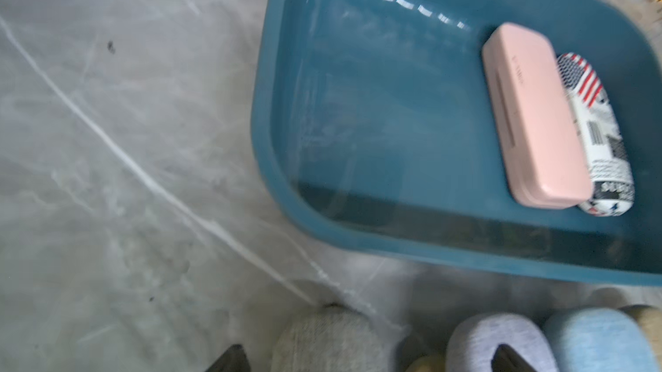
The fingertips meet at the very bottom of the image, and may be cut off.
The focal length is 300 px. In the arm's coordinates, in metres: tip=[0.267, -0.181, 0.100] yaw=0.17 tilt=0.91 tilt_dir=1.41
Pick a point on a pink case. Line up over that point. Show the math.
Pink case: at (548, 174)
Spot straight below the gripper: (325, 349)
Gap right in the image ≈ 0.171 m
Gap up in the image ≈ 0.111 m
Image right, in the arm's axes = (cos(yaw), sin(yaw)) = (cos(0.17), sin(0.17)) = (0.986, 0.169)
Image up, in the arm's axes = (-sin(yaw), cos(yaw)) = (-0.169, 0.986)
Move = gap right * image right + gap up * image up = 0.171 * (0.986, 0.169) + 0.111 * (-0.169, 0.986) = (0.150, 0.138) m
Target = tip + move = (0.267, -0.181) + (0.150, 0.138) = (0.417, -0.043) m
Distance to move = sqrt(0.150^2 + 0.138^2) = 0.204 m
Lined up before the move (within 0.02 m)? 0.204 >= 0.02, so no
